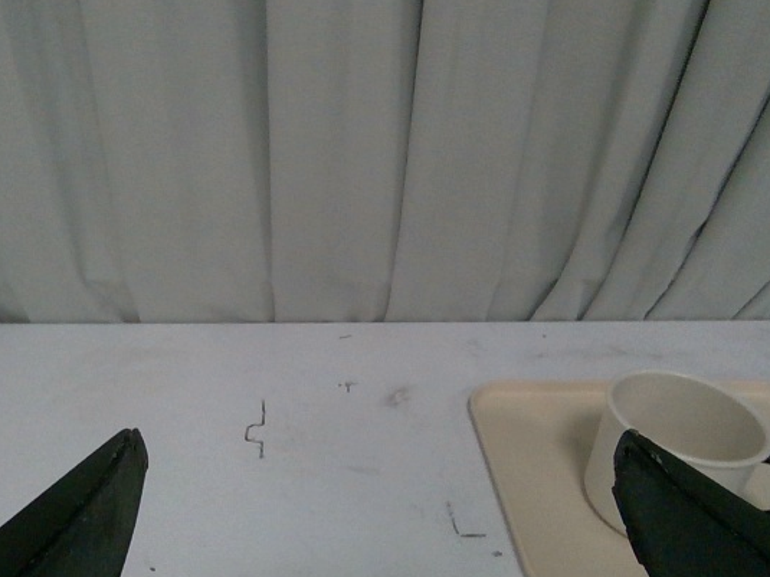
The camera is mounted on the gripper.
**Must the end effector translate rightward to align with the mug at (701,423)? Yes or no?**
Yes

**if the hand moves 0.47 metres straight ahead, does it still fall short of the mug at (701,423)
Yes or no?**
No

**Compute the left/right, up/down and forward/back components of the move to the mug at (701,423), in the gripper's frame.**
Right 0.255 metres, down 0.191 metres and forward 0.222 metres

